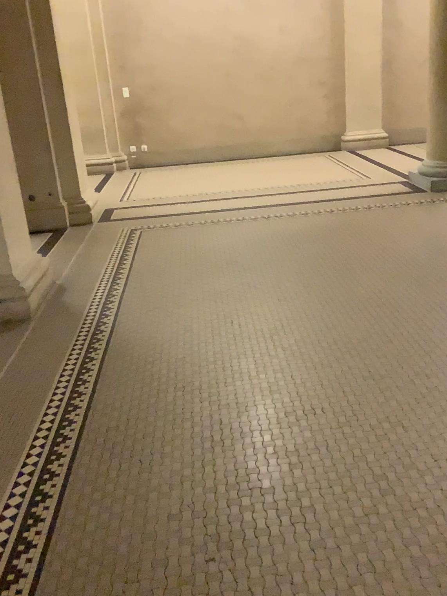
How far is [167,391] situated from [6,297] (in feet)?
4.95

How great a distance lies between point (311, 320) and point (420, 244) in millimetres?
1712

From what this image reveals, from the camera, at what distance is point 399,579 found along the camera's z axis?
1741 millimetres

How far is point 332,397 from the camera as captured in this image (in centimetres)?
270

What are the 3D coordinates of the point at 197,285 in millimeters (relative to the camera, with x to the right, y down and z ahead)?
(-179, -85, 4246)

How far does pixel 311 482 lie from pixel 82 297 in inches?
97.4

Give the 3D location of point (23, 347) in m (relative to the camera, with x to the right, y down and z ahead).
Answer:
(-1.11, 0.27, 3.49)

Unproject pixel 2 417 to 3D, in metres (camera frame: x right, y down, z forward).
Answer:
(-0.97, 0.53, 2.79)

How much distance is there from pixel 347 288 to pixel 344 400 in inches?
55.1

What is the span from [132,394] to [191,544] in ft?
3.46

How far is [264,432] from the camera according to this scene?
250cm

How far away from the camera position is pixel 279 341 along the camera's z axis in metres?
3.29

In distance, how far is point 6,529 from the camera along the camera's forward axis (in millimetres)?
2089

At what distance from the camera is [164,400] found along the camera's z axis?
2826mm

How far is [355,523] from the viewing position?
1958 mm

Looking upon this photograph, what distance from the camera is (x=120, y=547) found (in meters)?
1.97

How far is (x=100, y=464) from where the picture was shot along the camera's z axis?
7.86ft
